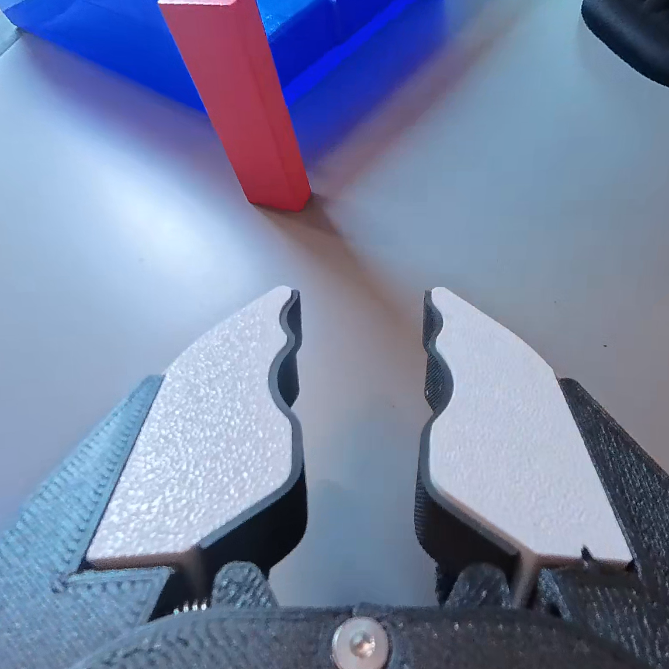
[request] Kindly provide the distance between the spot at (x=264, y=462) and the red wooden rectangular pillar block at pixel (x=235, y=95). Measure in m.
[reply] 0.152 m.
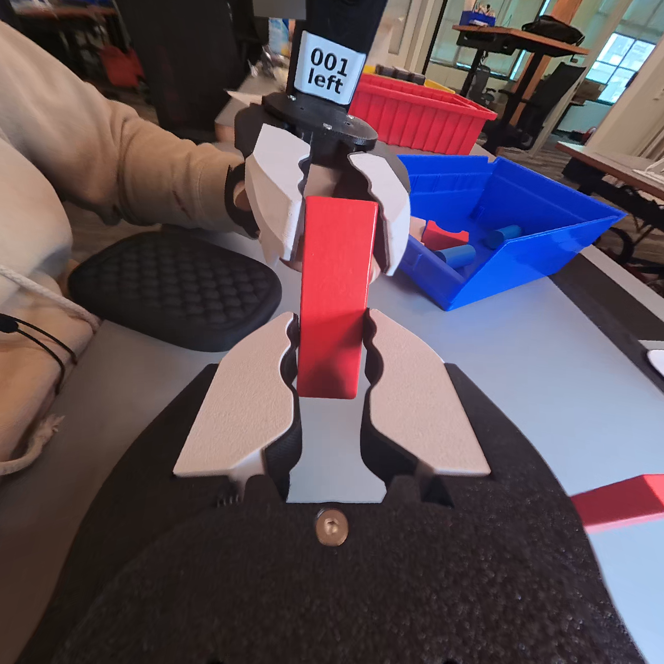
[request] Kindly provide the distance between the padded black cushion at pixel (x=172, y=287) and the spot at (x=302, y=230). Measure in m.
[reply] 0.196 m.
